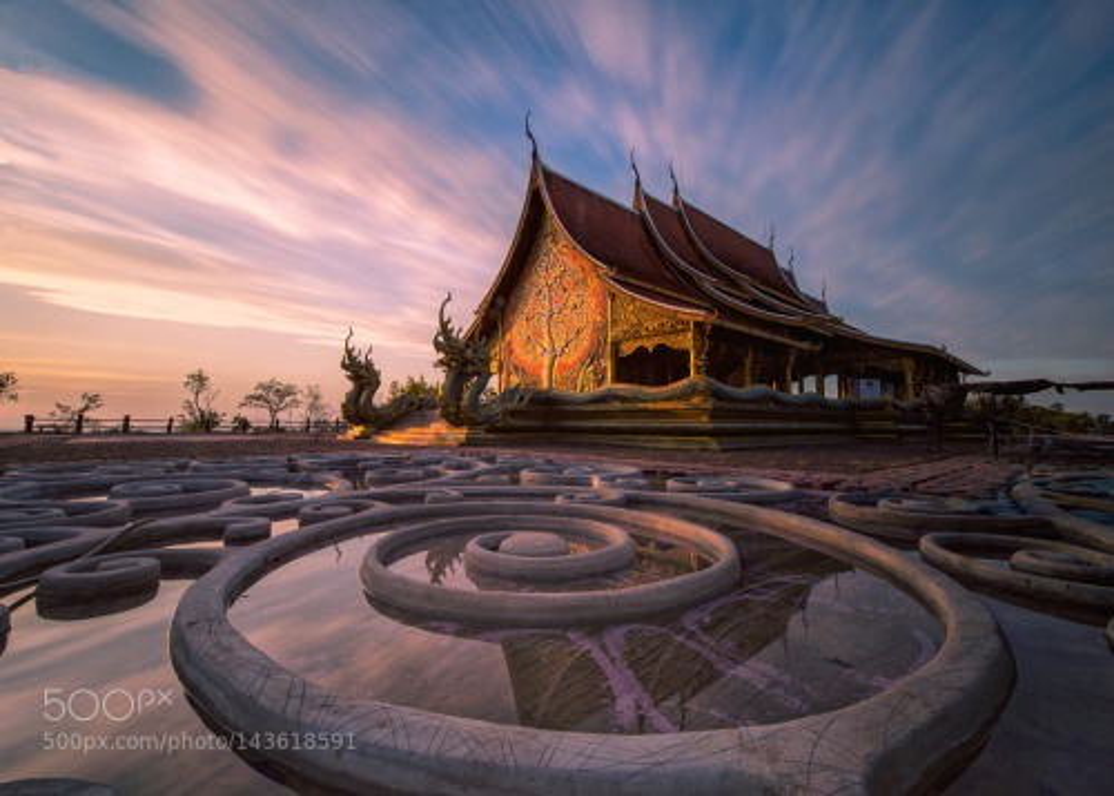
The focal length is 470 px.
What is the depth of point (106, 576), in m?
1.472
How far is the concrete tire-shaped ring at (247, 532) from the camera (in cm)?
204.7
